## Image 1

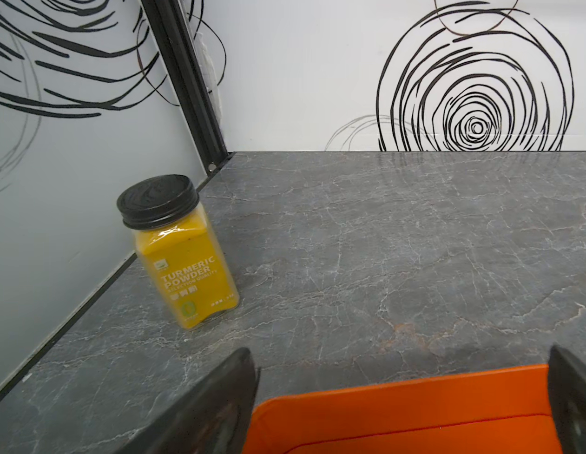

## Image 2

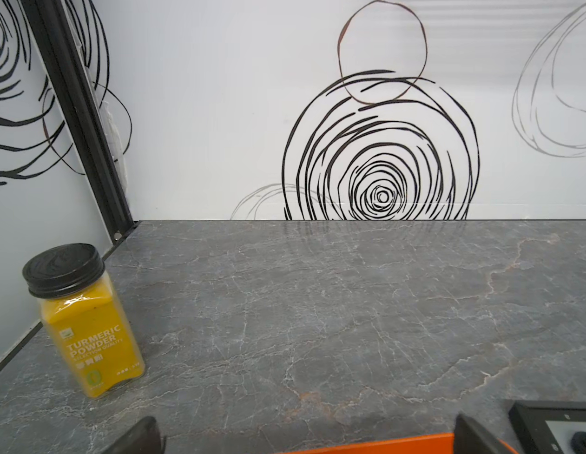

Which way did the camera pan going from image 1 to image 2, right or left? Right
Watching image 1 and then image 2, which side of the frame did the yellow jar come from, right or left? Right
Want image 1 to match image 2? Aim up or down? Up
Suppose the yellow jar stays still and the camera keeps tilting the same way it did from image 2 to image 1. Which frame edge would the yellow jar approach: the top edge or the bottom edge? The top edge
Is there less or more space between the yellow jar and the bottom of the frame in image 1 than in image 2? More
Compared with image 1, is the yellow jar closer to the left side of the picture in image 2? Yes
